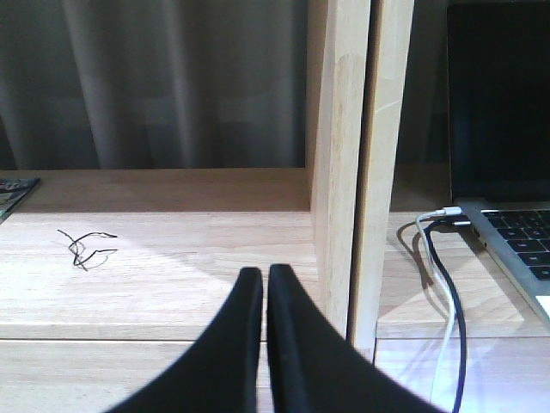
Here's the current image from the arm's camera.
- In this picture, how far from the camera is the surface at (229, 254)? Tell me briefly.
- Roughly 412 millimeters from the viewpoint.
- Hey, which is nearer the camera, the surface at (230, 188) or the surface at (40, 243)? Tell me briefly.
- Looks like the surface at (40, 243).
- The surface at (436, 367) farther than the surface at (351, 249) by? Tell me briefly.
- The gap is 52 millimeters.
